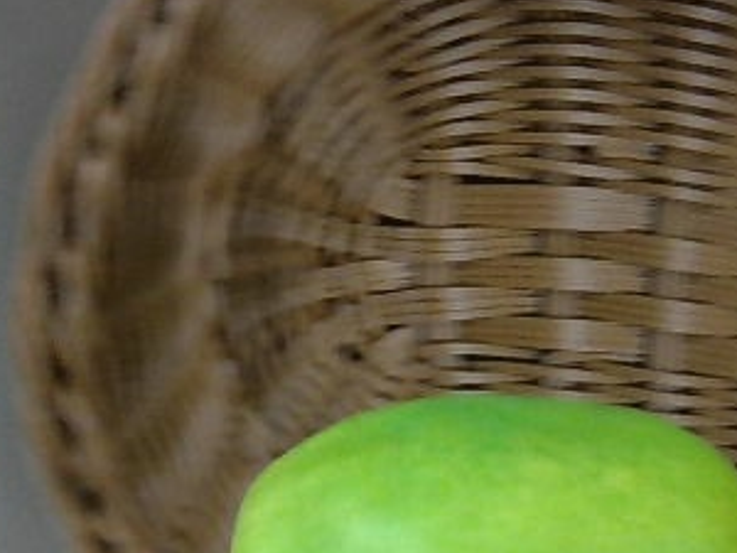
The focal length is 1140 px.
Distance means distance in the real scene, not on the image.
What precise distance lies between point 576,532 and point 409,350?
163 millimetres

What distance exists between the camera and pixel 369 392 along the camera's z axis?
0.961 feet

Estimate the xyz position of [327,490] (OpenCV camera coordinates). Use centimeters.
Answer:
(-0.5, 2.6, 13.8)

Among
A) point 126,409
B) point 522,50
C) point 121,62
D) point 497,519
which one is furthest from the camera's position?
point 522,50

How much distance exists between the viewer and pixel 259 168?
0.279 meters

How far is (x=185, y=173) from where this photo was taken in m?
0.256

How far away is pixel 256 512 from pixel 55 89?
167mm

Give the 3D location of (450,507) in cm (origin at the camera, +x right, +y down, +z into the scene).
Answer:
(1.0, 2.7, 13.2)

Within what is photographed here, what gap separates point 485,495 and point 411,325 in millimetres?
159

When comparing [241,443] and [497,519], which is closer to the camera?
[497,519]

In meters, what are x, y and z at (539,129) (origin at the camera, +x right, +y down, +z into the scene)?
(0.043, -0.037, 0.288)

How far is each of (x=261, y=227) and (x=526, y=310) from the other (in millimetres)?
72

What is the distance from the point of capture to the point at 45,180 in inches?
8.87

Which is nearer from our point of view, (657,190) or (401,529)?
(401,529)

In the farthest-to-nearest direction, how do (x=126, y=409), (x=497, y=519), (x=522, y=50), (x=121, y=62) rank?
(x=522, y=50), (x=126, y=409), (x=121, y=62), (x=497, y=519)

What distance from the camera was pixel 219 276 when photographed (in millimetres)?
282

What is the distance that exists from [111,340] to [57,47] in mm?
82

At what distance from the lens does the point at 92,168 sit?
0.733ft

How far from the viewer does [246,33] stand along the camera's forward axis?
0.244 m

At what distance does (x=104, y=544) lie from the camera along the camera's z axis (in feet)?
0.781

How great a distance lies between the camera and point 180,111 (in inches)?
9.44

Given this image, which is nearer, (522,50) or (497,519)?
(497,519)
